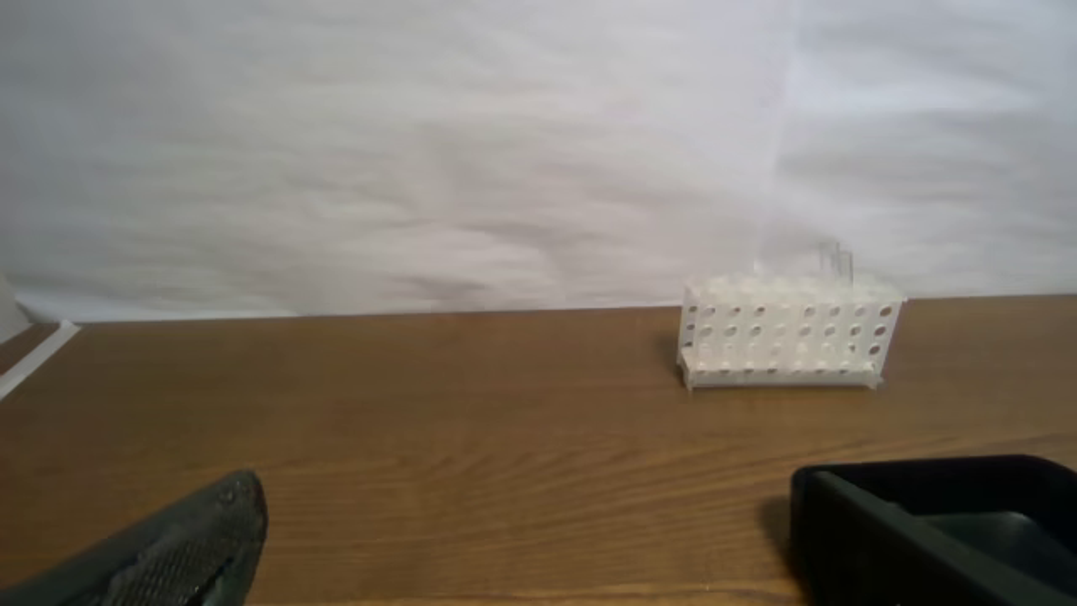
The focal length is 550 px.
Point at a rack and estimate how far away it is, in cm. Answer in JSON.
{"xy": [786, 334], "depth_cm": 48.2}
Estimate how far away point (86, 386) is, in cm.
53.3
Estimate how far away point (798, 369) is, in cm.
49.7
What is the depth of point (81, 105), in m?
0.558
